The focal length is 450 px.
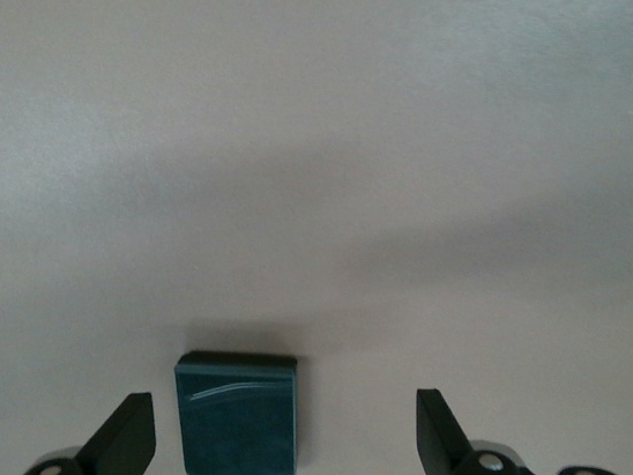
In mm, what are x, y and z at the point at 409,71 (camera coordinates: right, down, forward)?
(45, -81, 218)

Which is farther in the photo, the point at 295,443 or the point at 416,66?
the point at 295,443

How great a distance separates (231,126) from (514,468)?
7.60 inches

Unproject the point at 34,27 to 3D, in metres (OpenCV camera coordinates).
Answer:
(-0.145, -0.108, 0.226)

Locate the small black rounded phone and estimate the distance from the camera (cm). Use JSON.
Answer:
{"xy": [238, 433], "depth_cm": 26.4}

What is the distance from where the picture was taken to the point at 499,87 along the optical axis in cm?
21.7

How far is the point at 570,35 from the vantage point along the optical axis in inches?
8.18

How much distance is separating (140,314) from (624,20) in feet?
0.965

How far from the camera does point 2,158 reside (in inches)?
9.71

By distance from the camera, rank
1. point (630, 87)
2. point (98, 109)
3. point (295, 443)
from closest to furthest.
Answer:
point (630, 87) → point (98, 109) → point (295, 443)

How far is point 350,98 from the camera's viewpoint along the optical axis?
0.734 ft

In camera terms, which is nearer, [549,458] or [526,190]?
[526,190]

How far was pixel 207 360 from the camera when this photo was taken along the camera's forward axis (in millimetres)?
262

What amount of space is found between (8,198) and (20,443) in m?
0.172

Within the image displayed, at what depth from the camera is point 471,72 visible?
216mm

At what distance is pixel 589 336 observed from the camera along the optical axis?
248 mm

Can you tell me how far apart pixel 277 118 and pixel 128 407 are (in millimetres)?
152

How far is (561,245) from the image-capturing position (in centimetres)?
23.5
